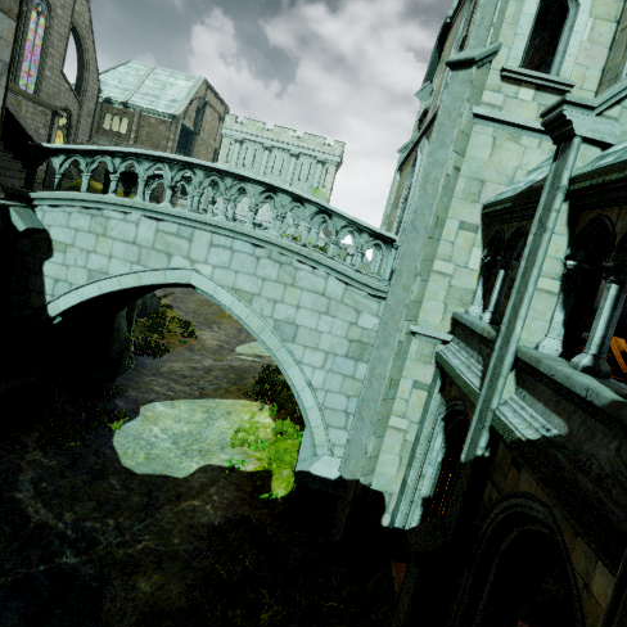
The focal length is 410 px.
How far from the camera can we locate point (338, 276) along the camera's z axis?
925 cm

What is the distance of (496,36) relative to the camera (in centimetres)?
802

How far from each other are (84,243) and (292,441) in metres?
8.16

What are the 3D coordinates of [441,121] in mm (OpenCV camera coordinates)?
(2662, -4010, 8276)

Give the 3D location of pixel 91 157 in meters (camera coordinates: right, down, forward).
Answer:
(-5.24, -3.70, 9.54)

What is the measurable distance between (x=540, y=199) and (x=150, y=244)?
7.99 meters

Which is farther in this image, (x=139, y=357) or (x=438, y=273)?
(x=139, y=357)

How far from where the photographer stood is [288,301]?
951 cm

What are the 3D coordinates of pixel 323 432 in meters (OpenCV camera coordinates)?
(0.23, 2.78, 9.93)

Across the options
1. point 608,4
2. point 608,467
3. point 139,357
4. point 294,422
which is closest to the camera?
point 608,467

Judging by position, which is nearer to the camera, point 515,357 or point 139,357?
point 515,357

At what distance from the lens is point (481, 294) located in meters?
8.62

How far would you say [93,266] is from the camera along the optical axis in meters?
9.72

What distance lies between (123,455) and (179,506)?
8.18ft

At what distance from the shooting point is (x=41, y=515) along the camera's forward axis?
352 inches

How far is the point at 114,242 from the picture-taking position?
9.60m

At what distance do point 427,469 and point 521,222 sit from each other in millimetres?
5424

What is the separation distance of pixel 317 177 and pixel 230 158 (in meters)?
10.4

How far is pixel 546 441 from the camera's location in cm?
463

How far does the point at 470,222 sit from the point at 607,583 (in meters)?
6.72

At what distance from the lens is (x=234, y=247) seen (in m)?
9.41

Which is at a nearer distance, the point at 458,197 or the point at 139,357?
the point at 458,197

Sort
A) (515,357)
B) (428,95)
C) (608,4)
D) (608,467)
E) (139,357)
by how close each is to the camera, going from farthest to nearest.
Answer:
(139,357), (428,95), (608,4), (515,357), (608,467)
